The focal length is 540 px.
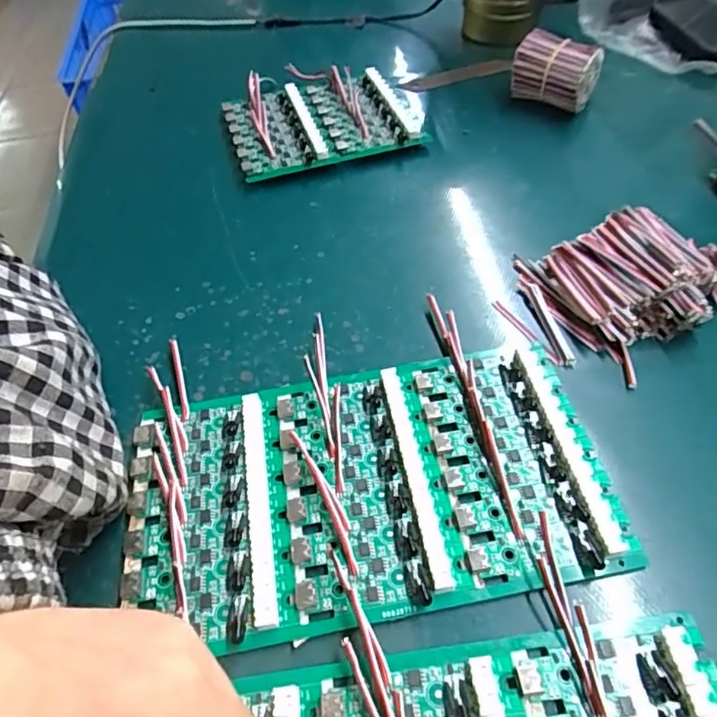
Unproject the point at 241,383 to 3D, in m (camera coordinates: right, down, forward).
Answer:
(-0.056, 0.012, 0.260)

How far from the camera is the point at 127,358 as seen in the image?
0.273m

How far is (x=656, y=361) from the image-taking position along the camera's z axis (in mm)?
255

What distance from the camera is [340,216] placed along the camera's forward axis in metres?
0.333

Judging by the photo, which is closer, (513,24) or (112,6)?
(513,24)

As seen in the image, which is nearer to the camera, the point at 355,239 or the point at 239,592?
the point at 239,592

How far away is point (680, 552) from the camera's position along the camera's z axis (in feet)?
0.675

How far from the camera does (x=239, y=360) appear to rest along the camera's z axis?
26.9cm

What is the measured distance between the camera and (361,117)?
14.92 inches

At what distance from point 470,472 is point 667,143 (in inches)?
13.69

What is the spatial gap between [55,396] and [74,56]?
1458mm

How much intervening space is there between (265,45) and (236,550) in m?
0.494

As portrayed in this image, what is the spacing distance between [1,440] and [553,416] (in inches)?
7.95

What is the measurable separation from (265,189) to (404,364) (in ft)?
0.551

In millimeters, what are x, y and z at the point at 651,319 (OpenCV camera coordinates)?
(138, -19, 257)

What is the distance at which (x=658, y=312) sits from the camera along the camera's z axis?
25.4 centimetres

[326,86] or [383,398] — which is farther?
[326,86]

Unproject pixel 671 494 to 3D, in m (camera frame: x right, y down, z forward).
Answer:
(0.125, 0.054, 0.218)

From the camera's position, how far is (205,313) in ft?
0.954

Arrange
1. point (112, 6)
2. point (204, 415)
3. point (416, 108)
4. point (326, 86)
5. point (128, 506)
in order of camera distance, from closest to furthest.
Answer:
point (128, 506)
point (204, 415)
point (326, 86)
point (416, 108)
point (112, 6)

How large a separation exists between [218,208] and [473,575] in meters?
0.265

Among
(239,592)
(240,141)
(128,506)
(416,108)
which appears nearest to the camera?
(239,592)

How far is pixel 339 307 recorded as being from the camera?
11.24 inches
